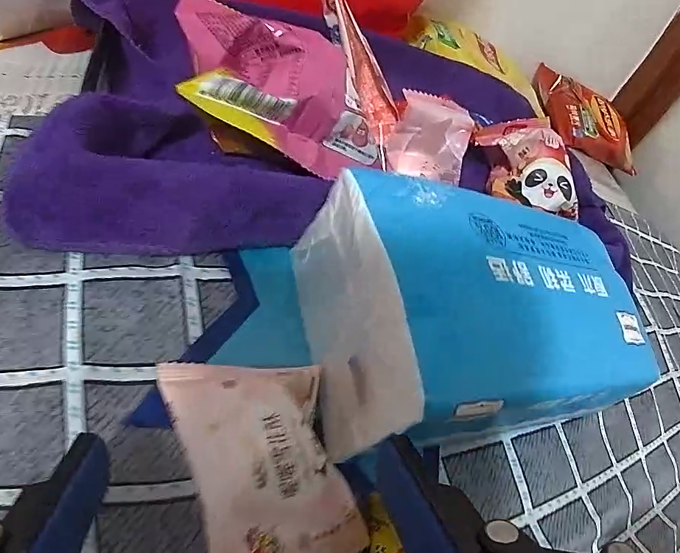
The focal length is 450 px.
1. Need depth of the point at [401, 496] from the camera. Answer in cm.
Looks like 9 cm.
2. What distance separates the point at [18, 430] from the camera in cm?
Depth: 10 cm.
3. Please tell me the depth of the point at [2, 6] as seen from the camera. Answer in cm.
It's 19 cm away.
